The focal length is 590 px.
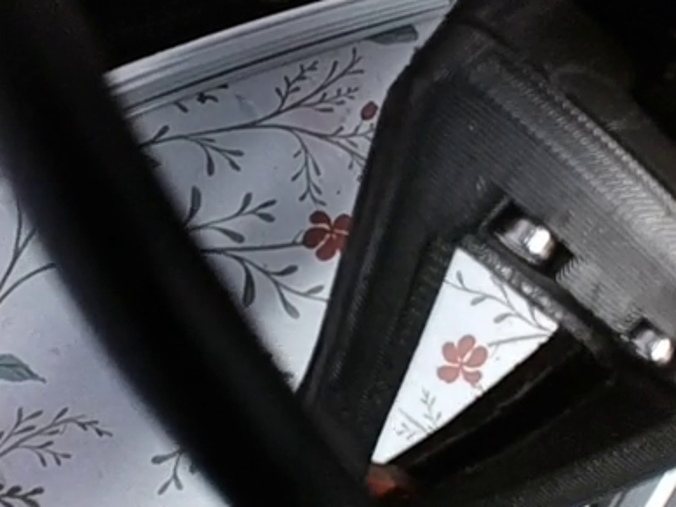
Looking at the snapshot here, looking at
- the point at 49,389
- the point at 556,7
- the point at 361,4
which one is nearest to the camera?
the point at 556,7

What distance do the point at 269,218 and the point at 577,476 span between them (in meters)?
0.14

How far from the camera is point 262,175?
197 mm

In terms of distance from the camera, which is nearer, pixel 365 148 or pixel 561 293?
pixel 561 293

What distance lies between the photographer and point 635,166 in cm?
5.2

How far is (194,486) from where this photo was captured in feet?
0.57

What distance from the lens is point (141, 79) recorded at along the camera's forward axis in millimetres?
173

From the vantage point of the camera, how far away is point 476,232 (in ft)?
0.20

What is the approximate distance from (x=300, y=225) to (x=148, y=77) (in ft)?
0.23

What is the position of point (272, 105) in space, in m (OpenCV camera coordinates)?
(-0.023, -0.052, 0.202)

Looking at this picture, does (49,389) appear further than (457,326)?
No

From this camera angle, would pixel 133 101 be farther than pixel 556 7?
Yes

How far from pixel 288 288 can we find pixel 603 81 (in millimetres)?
149

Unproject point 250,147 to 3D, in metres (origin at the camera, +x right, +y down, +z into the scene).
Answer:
(-0.030, -0.036, 0.198)

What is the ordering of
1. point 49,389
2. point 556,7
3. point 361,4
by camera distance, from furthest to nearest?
point 361,4, point 49,389, point 556,7

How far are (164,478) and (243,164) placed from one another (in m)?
0.11

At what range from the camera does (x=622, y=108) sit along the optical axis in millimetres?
52

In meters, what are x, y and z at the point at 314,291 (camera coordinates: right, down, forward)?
(-0.008, 0.012, 0.193)

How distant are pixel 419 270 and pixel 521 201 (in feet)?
0.04

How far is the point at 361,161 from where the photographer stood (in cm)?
20.6

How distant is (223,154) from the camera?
19.6cm

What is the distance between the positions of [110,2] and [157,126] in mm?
50

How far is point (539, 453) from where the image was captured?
75mm
